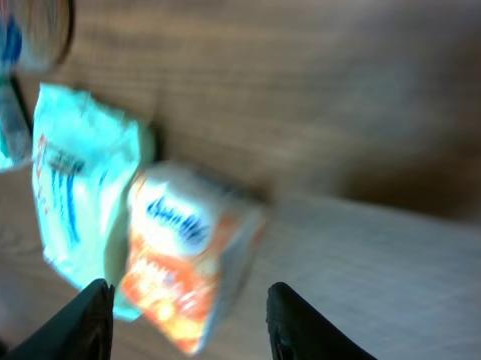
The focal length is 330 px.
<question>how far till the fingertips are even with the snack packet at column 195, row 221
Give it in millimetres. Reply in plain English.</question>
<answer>For the fingertips to be even with the snack packet at column 195, row 221, the arm must advance 30 mm.</answer>
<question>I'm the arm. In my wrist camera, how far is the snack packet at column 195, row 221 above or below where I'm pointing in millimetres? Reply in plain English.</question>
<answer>In the eye-in-hand camera, the up/down gap between the gripper's aim and the snack packet at column 195, row 221 is 8 mm up.</answer>
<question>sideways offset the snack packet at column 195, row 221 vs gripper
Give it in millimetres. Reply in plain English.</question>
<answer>Compared with the fingertips, the snack packet at column 195, row 221 sits off to the side by 1 mm left.</answer>
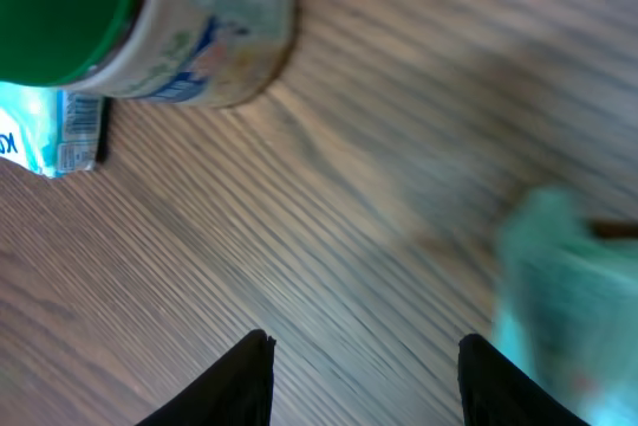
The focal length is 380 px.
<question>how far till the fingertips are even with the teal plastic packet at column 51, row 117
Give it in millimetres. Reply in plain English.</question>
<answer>For the fingertips to be even with the teal plastic packet at column 51, row 117, the arm must advance 75 mm.</answer>
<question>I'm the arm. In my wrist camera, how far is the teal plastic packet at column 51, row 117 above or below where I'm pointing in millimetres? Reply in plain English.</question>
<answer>In the eye-in-hand camera, the up/down gap between the gripper's aim and the teal plastic packet at column 51, row 117 is 43 mm up.</answer>
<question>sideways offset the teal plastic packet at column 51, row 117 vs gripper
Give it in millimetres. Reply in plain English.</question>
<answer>Compared with the fingertips, the teal plastic packet at column 51, row 117 sits off to the side by 124 mm left.</answer>
